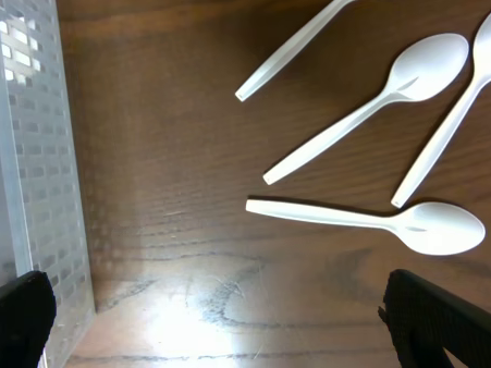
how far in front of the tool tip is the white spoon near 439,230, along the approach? 5.3 in.
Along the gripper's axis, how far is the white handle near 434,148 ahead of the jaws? 6.2 in.
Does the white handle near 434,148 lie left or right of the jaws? Right.
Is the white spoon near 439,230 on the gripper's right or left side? Right.
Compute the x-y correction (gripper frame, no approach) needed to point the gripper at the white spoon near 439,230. Right by 6.2 in / down by 2.7 in.
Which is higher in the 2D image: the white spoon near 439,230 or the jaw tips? The white spoon near 439,230.
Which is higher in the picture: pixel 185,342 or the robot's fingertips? The robot's fingertips.
